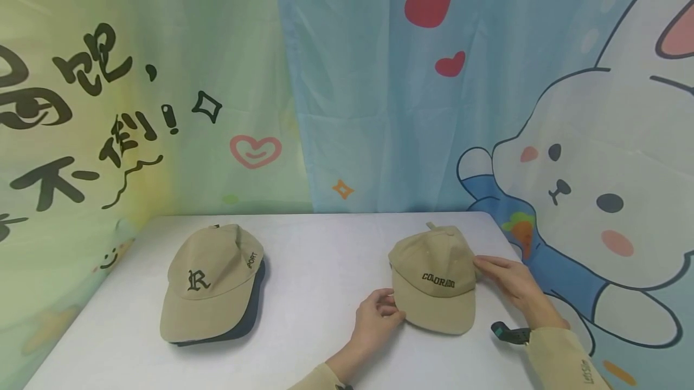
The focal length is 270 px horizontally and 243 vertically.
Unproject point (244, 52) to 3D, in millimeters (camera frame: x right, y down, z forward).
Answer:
(-175, -300, 504)

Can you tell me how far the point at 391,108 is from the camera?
557 mm

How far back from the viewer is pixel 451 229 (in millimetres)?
568

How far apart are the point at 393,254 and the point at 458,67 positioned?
1.484ft

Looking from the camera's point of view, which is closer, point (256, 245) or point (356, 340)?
point (356, 340)

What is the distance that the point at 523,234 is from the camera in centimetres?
70.8

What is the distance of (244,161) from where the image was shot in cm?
68.2

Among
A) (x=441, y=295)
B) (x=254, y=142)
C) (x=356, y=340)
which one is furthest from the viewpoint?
(x=254, y=142)

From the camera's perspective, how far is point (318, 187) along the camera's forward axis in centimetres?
73.6

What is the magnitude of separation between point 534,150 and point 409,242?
1.159 feet

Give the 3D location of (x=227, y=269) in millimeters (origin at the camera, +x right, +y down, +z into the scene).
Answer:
(-213, 159, 517)

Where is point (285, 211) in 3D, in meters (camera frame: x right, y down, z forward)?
(-0.153, 0.052, 0.791)

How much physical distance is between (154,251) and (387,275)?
23.49 inches

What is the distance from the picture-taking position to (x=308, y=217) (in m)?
0.778

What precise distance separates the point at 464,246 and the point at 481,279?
10.4cm

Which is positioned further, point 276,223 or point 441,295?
point 276,223

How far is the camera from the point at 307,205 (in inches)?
30.72

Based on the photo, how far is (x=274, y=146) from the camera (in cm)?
66.2

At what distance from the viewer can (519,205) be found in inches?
26.58

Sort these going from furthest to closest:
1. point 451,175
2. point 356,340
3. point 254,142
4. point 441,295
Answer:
point 451,175 → point 254,142 → point 441,295 → point 356,340

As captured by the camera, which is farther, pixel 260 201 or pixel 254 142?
pixel 260 201

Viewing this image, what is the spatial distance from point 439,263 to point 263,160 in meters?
0.493

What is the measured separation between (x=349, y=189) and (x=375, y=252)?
197 millimetres
